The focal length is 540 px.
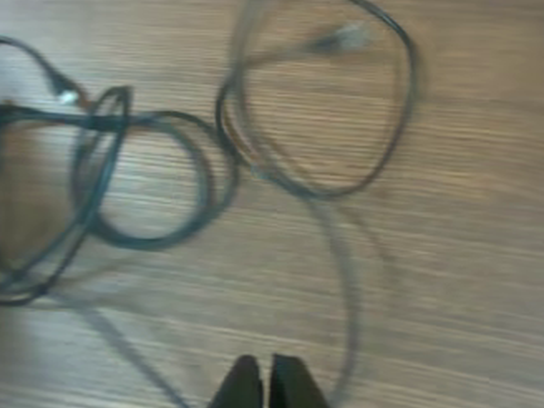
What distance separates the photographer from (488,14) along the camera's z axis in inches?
11.76

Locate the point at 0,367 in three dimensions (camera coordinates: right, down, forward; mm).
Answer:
(-148, 89, 296)

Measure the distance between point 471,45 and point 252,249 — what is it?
6.55 inches

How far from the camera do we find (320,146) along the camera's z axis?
11.68 inches

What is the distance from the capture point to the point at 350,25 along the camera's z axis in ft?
1.01

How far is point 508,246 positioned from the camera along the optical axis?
0.28 metres

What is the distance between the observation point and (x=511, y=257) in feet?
0.91

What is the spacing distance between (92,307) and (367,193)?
16.2cm

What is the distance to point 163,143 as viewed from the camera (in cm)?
30.7

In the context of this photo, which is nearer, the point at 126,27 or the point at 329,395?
the point at 329,395

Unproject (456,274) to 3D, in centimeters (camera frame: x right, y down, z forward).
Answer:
(9.5, 3.6, 27.7)

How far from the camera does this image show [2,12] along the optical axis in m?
0.33

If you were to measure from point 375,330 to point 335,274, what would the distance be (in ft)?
0.11

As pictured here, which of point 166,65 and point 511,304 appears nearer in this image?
point 511,304

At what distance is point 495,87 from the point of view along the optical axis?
0.956ft

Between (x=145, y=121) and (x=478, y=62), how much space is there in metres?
0.19

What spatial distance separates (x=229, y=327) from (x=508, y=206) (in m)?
0.16

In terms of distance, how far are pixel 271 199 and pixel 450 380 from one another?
0.13 m

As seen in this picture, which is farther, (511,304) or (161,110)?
(161,110)

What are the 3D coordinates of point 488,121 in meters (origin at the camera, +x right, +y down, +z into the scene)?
(0.117, -0.045, 0.289)

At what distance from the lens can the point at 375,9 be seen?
0.31 m
